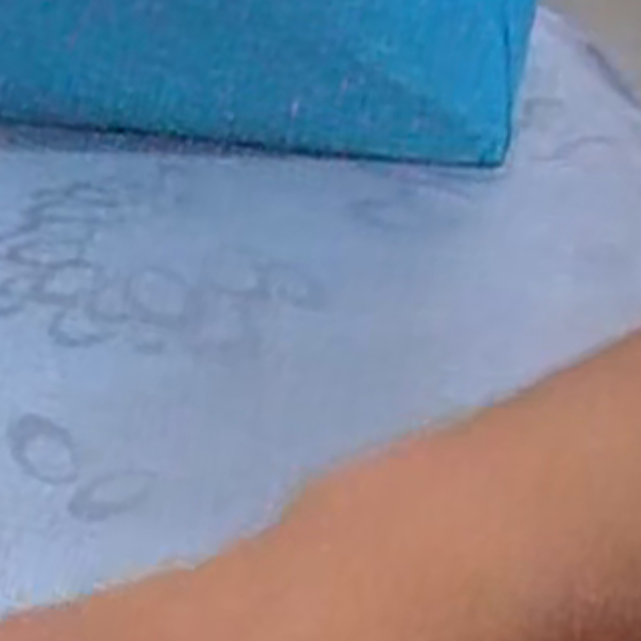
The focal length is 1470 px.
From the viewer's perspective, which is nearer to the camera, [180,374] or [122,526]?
[122,526]

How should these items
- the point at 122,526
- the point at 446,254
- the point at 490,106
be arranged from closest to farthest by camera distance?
the point at 122,526 → the point at 446,254 → the point at 490,106

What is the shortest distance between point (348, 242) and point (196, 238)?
1.69 inches

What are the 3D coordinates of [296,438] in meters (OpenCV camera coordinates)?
(-0.006, 0.028, 0.356)

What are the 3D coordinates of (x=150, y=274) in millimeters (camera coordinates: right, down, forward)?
(-46, -12, 401)

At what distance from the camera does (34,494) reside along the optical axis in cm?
33.9

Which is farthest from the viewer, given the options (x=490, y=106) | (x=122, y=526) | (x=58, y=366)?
(x=490, y=106)

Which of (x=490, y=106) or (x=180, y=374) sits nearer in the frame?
(x=180, y=374)

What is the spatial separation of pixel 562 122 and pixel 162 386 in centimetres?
17.6

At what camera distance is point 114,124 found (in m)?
0.453

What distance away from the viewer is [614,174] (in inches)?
17.83

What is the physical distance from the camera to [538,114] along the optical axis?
0.477 metres

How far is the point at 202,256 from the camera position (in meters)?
0.410

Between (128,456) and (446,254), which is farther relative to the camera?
(446,254)

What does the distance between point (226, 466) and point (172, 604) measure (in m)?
0.121

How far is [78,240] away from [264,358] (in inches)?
2.75

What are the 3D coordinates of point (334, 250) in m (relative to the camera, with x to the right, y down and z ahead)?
(0.004, -0.020, 0.417)

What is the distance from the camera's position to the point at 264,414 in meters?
0.363

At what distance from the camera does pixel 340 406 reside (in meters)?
0.365

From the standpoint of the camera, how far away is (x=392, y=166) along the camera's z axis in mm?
450

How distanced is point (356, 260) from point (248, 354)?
50 millimetres

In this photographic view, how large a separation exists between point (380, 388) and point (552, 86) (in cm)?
16.8

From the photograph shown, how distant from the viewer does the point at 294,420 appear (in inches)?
14.19
